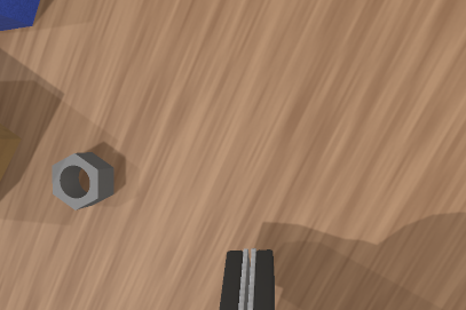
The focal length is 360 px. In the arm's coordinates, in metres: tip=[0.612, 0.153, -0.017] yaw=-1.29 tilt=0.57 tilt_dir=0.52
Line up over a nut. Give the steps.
Nut: at (72, 185)
Where the gripper would land: (257, 258)
Gap right in the image ≈ -0.061 m
Gap up in the image ≈ 0.025 m
Image right, in the arm's axes = (cos(yaw), sin(yaw)) = (cos(-1.29), sin(-1.29)) = (0.277, -0.961)
Image up, in the arm's axes = (-sin(yaw), cos(yaw)) = (0.961, 0.277)
Move = gap right × image right + gap up × image up = -0.061 × (0.277, -0.961) + 0.025 × (0.961, 0.277) = (0.007, 0.066) m
Goal = tip + move = (0.612, 0.153) + (0.007, 0.066) = (0.619, 0.219) m
Length of the move = √(0.007² + 0.066²) = 0.066 m
Lined up before moving (within 0.02 m)? 0.066 ≥ 0.02, so no
